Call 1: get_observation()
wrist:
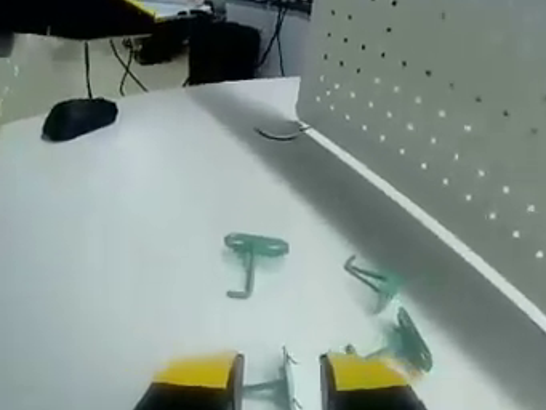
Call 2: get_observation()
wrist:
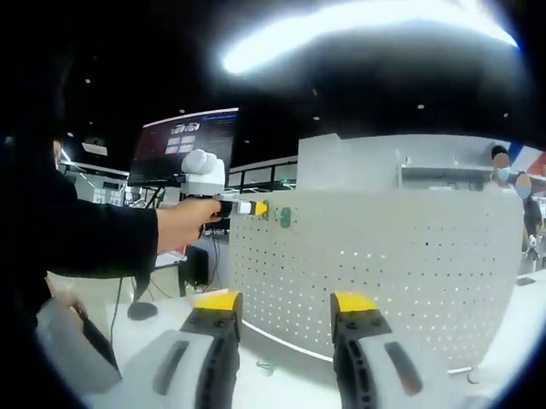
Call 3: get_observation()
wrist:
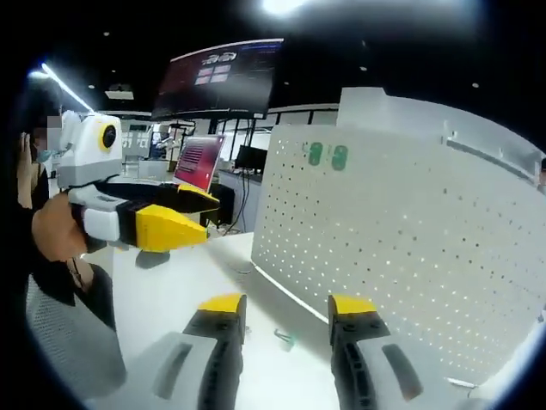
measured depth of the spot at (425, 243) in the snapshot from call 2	224 mm
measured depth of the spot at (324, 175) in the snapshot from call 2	2944 mm
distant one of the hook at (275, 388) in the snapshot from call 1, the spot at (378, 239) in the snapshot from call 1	The spot at (378, 239) in the snapshot from call 1
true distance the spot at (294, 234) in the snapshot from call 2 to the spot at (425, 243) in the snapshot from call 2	257 mm
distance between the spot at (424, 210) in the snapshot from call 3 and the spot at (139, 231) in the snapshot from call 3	310 mm
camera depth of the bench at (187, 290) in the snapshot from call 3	332 mm
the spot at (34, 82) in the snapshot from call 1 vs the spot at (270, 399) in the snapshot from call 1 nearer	The spot at (270, 399) in the snapshot from call 1
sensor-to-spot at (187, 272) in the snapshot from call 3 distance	391 mm
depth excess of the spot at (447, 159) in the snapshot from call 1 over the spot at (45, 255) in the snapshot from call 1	46 mm
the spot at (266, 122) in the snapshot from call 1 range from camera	424 mm
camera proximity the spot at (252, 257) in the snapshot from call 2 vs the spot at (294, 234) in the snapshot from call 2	The spot at (294, 234) in the snapshot from call 2
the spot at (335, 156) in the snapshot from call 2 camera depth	2859 mm
